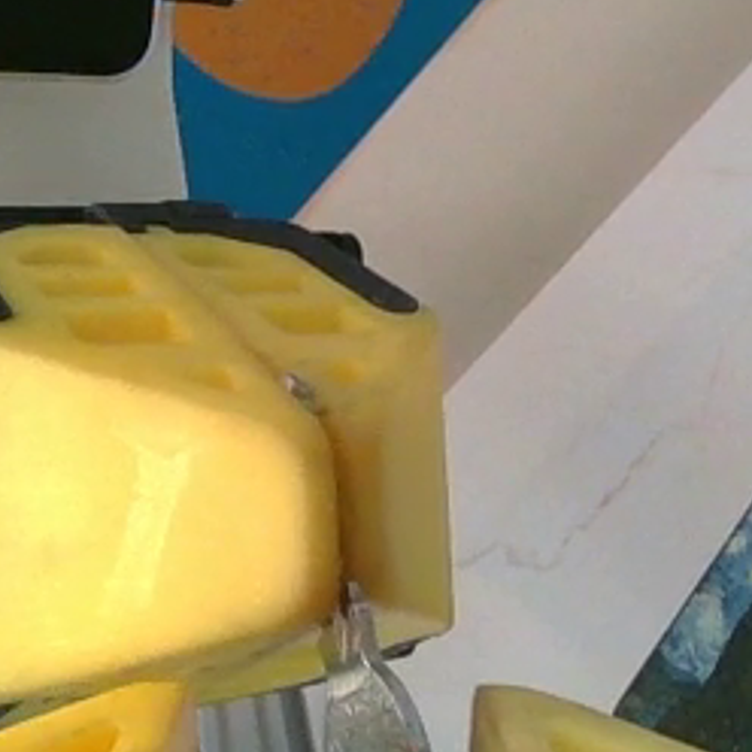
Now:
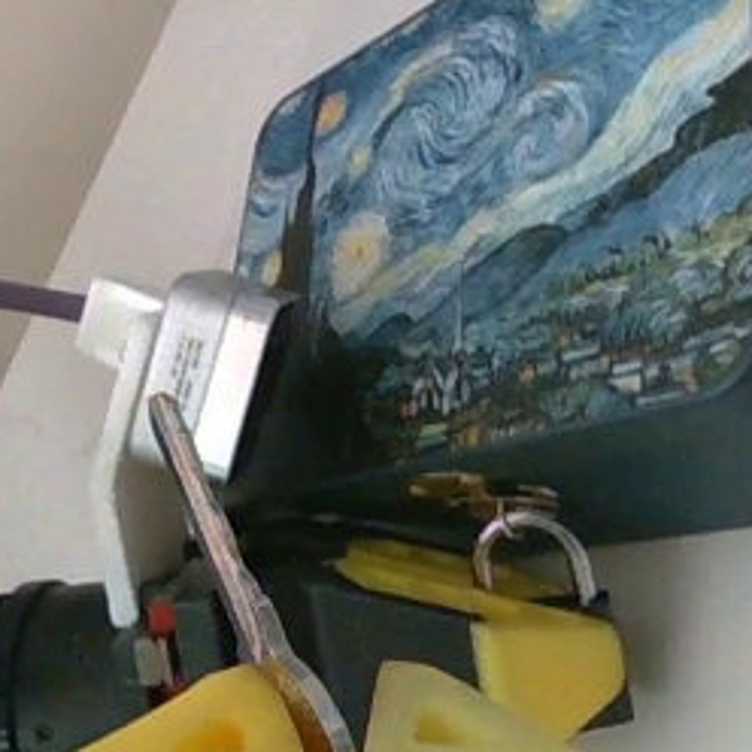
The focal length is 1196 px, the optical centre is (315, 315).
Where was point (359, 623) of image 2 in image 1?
out of view
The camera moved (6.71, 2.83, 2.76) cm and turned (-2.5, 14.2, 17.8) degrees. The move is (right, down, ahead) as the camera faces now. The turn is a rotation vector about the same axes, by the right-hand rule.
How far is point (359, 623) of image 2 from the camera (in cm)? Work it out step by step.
Same point in image 1: out of view, so can't triangulate
Estimated depth: about 23.9 cm
